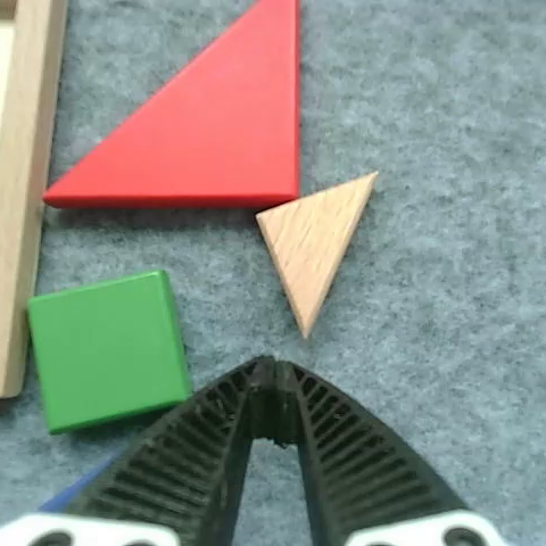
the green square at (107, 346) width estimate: 3.6cm
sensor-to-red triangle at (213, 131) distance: 13.7cm
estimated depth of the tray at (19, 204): 13.4cm
